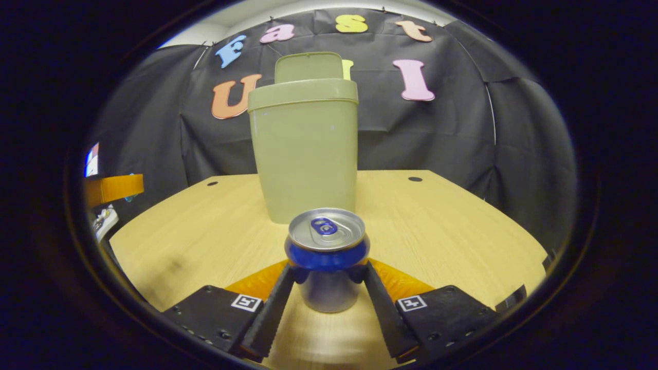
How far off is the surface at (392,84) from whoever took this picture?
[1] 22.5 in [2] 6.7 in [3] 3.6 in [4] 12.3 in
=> 1
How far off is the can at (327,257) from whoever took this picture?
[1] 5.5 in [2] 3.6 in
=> 2
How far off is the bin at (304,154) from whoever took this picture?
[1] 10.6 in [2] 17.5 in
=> 1
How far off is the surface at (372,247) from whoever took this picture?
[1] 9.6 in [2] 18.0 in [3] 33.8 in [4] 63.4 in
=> 1
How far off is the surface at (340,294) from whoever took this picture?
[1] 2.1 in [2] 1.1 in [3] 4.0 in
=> 3
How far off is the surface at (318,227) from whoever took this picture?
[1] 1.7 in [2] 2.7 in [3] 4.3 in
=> 3
